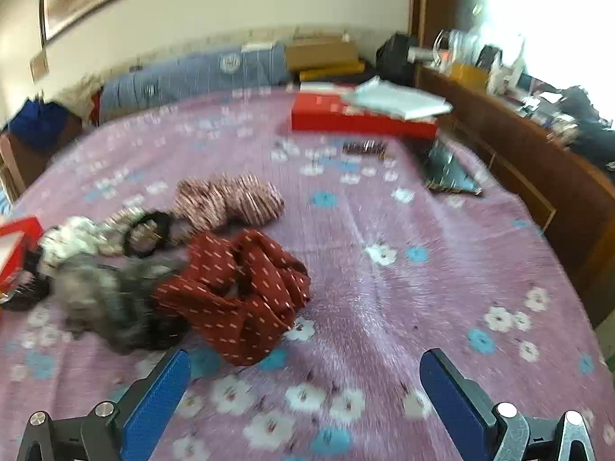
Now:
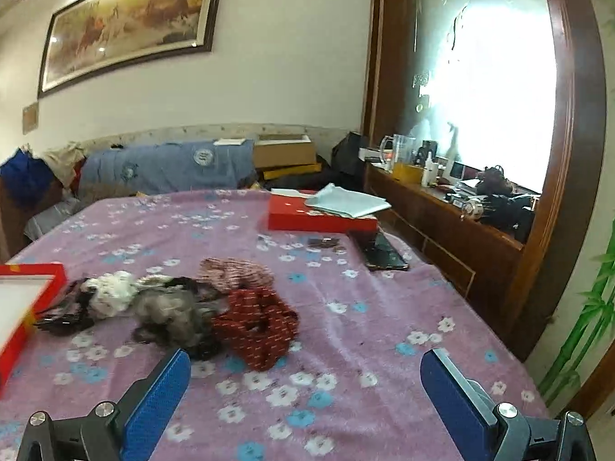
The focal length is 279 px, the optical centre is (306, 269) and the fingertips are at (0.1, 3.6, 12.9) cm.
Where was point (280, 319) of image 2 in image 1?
[272, 274]
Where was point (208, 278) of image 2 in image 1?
[185, 211]
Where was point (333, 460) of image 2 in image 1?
out of view
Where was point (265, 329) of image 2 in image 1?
[248, 292]
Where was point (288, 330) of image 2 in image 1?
[290, 295]
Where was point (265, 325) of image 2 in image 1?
[247, 285]
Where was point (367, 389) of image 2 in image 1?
[414, 423]
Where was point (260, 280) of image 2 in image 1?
[261, 210]
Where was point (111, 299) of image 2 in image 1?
[58, 260]
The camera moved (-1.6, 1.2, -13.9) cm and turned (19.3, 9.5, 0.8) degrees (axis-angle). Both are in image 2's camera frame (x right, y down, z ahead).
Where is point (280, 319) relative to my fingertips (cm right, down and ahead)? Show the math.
Same point in image 1: (272, 274)
Lens distortion: small
Corrected for the turn = (272, 274) rotated by (-19.3, -9.5, -0.8) degrees = (220, 376)
Disparity in x = 220 - 280 = -60 px
Pixels from centre = 220 - 306 = -86 px
Depth = (focal length * move right - pixels from centre * move ahead) / disparity = (279 * (-1.6) - (-86) * (-13.9)) / (-60) = (-446.4 - 1195.4) / (-60) = -1641.8 / (-60) = 27.4 cm
Right of the camera = (x - centre x) * depth / focal length = (280 - 306) * 27.4 / 279 = -2.6 cm
Down from the camera = (y - centre y) * depth / focal length = (319 - 269) * 27.4 / 279 = 4.9 cm
From the fingertips = (right, down, depth) - fingertips = (-2.6, 4.9, 27.4) - (0.1, 3.6, 12.9) = (-2.7, 1.3, 14.5) cm
Between the fingers? no
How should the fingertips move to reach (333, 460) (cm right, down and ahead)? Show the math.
Same point in image 1: out of view, so can't triangulate
Estimated depth ≈ 17.7 cm
Right of the camera ≈ 2.1 cm
Down from the camera ≈ 14.7 cm
From the fingertips = (right, down, depth) - fingertips = (2.1, 14.7, 17.7) - (0.1, 3.6, 12.9) = (2.0, 11.1, 4.8) cm
Between the fingers? no
